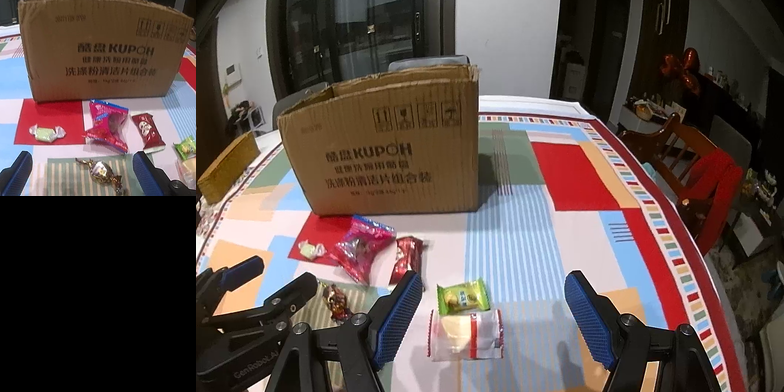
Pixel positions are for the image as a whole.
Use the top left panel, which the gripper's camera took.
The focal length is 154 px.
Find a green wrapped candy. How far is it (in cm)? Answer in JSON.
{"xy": [47, 133], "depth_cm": 19.0}
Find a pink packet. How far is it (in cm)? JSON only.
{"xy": [107, 126], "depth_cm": 17.4}
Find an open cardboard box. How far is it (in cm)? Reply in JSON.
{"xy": [101, 47], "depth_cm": 17.2}
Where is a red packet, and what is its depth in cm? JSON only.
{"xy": [147, 131], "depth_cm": 18.6}
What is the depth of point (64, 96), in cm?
22.6
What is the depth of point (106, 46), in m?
0.17
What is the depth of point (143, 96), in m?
0.25
